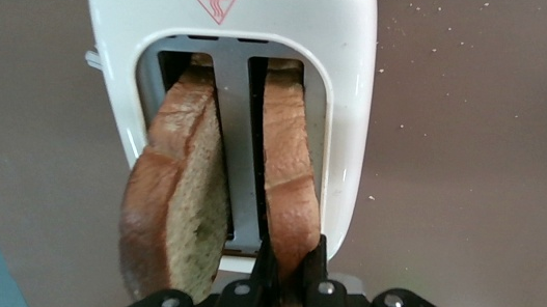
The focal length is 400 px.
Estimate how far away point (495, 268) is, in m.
0.499
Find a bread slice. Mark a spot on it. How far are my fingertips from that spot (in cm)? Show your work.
Where the fingertips would meet: at (293, 256), depth ≈ 16.4 cm
Bread slice: at (293, 212), depth ≈ 13.9 cm
Forward = object depth − fingertip depth = 13.9 − 16.4 = -2.5 cm
Right of the fingertips ≈ 0.1 cm
Down from the fingertips ≈ -2.5 cm
Total distance = √(forward² + right² + down²) = √((-2.5)² + 0.1² + (-2.5)²) = 3.5 cm
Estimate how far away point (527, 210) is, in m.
0.440
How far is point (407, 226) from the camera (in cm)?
46.7
